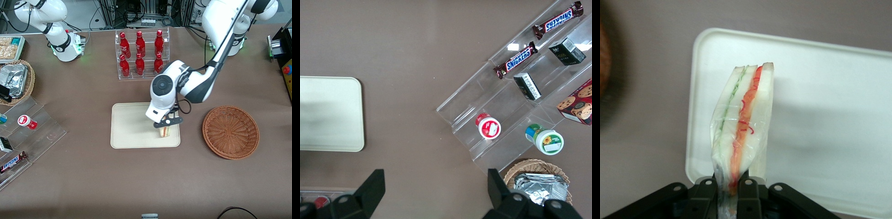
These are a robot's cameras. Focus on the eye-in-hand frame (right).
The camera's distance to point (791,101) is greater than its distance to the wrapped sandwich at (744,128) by 141 mm.
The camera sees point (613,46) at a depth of 277 mm.
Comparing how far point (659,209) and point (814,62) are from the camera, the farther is point (814,62).
